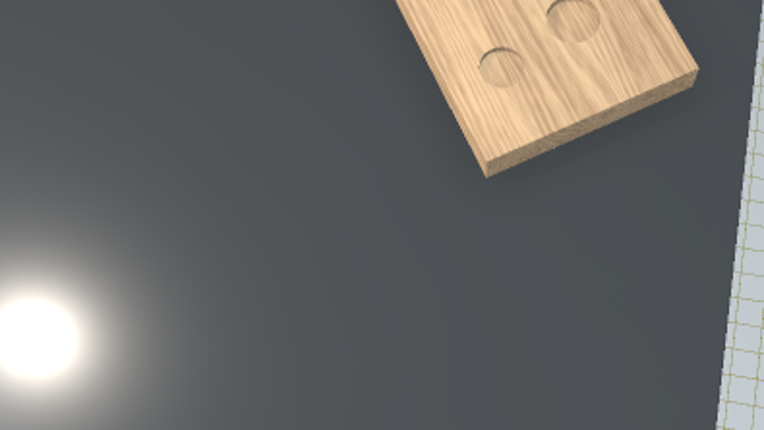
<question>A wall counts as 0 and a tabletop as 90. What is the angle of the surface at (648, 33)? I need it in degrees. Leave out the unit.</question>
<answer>90</answer>
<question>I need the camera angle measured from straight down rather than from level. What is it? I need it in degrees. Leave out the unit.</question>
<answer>21</answer>
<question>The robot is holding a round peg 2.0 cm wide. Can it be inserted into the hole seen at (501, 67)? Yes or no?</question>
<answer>yes</answer>
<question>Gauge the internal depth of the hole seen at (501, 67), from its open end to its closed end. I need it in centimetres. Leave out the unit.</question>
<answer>0.7</answer>
